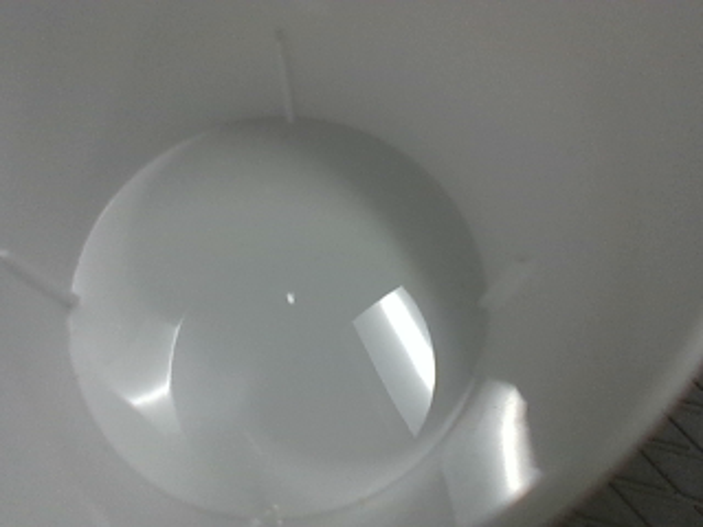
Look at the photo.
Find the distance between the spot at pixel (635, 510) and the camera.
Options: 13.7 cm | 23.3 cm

13.7 cm

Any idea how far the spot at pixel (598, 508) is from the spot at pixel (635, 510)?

0.7 cm

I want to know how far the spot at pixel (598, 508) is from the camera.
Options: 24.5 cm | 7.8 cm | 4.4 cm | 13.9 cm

13.9 cm

